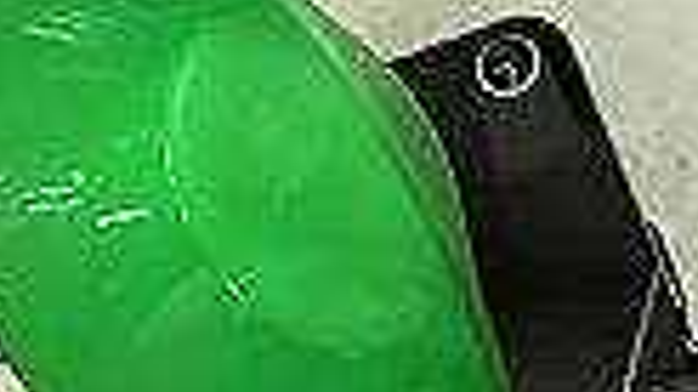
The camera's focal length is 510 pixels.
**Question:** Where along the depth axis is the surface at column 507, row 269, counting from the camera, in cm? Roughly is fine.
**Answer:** approximately 40 cm

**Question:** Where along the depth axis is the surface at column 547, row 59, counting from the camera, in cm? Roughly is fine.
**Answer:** approximately 43 cm

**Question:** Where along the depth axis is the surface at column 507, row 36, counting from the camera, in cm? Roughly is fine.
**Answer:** approximately 45 cm

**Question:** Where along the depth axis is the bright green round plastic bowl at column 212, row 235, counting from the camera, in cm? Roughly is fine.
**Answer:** approximately 20 cm

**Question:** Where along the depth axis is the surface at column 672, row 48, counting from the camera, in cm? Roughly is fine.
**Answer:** approximately 66 cm

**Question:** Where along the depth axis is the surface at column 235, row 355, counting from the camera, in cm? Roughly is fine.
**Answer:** approximately 19 cm

